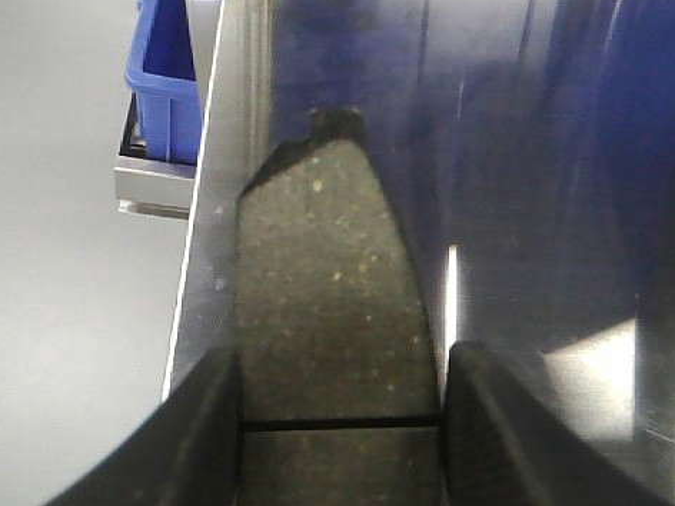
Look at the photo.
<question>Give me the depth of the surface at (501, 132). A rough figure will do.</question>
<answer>40 cm</answer>
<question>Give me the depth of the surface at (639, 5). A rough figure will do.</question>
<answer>46 cm</answer>
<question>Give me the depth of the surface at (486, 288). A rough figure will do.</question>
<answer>34 cm</answer>
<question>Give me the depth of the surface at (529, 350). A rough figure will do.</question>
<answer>33 cm</answer>
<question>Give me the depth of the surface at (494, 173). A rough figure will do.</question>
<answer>38 cm</answer>
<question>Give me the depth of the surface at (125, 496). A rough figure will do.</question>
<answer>7 cm</answer>
